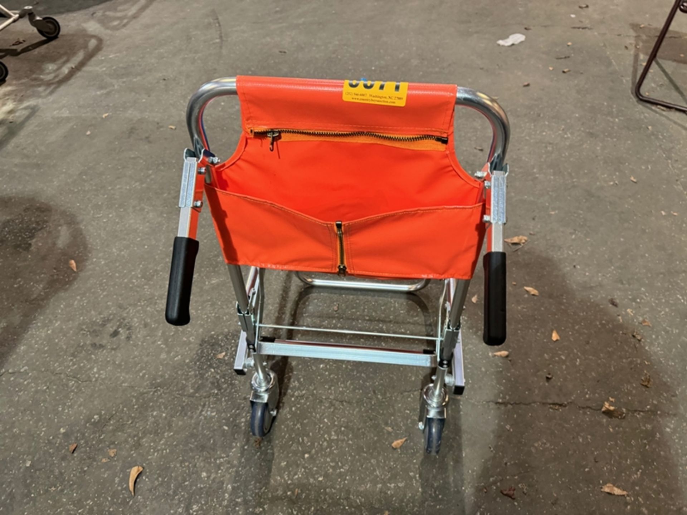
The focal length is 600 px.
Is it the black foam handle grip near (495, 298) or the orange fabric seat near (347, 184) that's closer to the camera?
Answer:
black foam handle grip
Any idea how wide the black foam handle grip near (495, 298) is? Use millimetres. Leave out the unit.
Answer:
28
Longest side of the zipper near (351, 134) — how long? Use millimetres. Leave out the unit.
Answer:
291
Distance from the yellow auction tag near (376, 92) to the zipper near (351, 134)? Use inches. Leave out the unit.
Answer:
3.5
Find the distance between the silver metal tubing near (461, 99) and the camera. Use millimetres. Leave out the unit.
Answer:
819
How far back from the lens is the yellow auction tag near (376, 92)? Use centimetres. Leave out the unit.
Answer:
82.1
